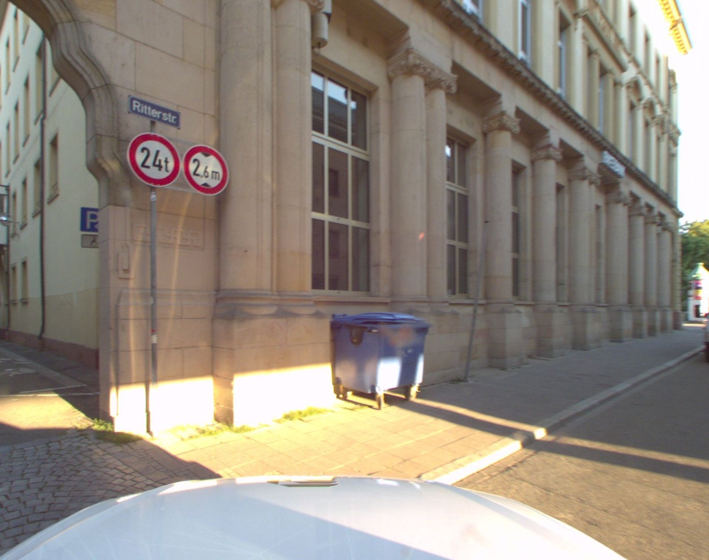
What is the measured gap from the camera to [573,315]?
49.7 feet

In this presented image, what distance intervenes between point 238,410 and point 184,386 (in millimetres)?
716

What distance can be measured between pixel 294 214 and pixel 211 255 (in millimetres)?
1257

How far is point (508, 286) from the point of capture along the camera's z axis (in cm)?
1085

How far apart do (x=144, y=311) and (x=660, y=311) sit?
83.2ft

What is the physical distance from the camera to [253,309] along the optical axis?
5.15 meters

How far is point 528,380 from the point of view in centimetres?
909

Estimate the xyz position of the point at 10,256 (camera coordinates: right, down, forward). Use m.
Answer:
(-15.52, -1.10, 17.34)

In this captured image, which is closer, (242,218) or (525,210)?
(242,218)

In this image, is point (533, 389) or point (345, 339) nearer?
point (345, 339)

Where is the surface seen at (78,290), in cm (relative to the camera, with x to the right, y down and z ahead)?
(-686, 24, 974)

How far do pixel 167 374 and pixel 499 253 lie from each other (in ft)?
27.7

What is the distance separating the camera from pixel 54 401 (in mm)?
5707

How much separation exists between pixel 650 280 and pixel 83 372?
25.4 meters

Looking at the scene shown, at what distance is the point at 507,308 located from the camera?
1067 centimetres

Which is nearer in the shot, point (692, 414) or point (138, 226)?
point (138, 226)

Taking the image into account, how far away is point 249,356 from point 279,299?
96 cm

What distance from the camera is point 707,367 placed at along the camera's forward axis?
12398mm

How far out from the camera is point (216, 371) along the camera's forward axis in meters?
5.11

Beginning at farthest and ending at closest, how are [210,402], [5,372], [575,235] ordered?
[575,235] > [5,372] > [210,402]

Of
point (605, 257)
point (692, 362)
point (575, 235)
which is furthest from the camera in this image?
point (605, 257)

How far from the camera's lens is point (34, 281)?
45.0 feet

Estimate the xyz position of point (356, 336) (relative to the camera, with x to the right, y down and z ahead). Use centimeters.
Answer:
(-2, 84, 631)
